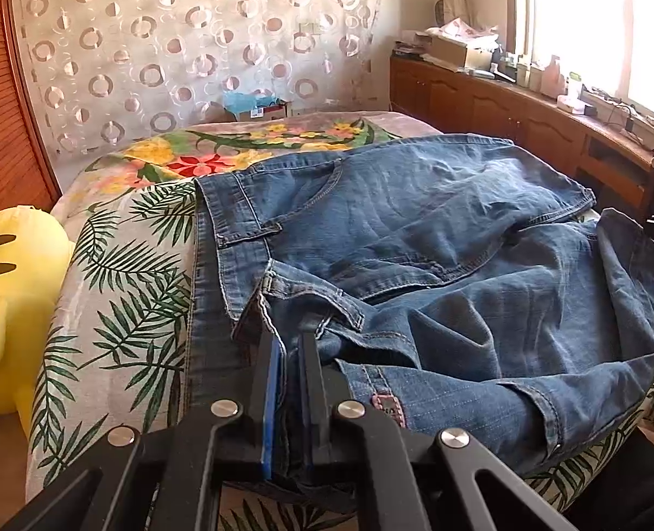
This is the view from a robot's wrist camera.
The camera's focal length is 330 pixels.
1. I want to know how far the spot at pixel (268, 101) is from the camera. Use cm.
From where the picture was taken, the spot at pixel (268, 101) is about 177.3 centimetres away.
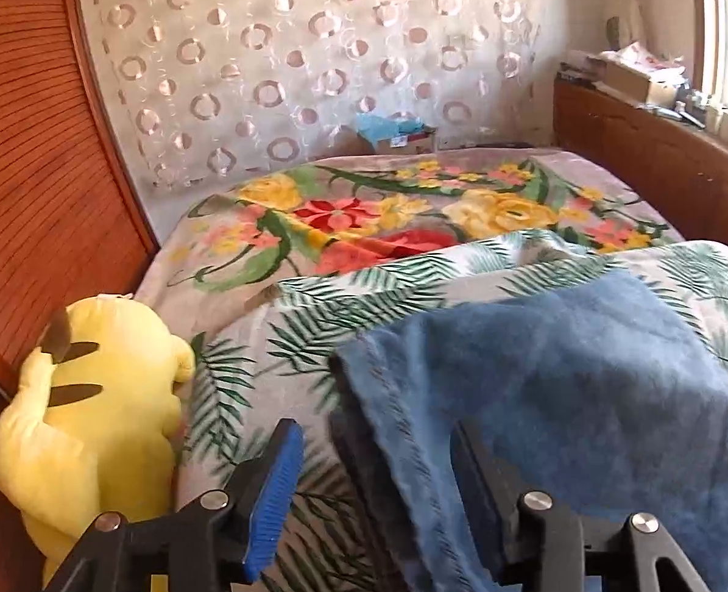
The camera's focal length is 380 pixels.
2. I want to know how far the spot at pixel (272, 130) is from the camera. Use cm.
From where the picture was taken, the spot at pixel (272, 130) is about 170.2 centimetres away.
